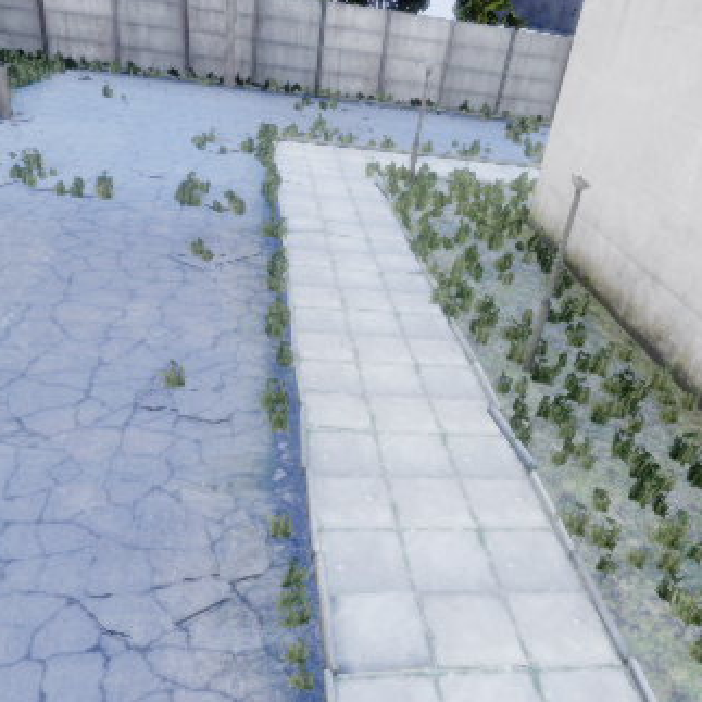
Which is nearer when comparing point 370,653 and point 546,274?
point 370,653

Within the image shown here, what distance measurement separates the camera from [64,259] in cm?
1380

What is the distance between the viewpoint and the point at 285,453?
30.3 ft

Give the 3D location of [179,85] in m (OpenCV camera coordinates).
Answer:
(-7.14, -10.98, 30.62)

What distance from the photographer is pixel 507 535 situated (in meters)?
8.29

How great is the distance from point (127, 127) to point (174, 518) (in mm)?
18682

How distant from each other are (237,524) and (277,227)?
9.42 m

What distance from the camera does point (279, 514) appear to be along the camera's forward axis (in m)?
7.68

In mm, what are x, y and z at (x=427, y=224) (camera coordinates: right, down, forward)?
(1913, -3043, 17469)

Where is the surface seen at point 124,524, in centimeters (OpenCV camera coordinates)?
(-252, 197, 775)

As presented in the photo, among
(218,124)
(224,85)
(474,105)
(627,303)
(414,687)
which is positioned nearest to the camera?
(414,687)

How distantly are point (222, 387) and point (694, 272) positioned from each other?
8313 millimetres

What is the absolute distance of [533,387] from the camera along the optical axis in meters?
11.6

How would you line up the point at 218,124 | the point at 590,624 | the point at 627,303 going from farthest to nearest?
the point at 218,124, the point at 627,303, the point at 590,624

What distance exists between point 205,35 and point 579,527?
29.5 metres

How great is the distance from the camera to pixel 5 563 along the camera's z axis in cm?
708

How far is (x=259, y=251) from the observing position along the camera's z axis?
15.2 m

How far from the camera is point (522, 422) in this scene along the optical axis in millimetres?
10598

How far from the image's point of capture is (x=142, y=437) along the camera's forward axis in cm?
918

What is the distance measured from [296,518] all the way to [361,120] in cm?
2409

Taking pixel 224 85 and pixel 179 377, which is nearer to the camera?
pixel 179 377

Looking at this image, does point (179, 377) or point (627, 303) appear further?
point (627, 303)

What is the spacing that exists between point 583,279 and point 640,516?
8110 millimetres
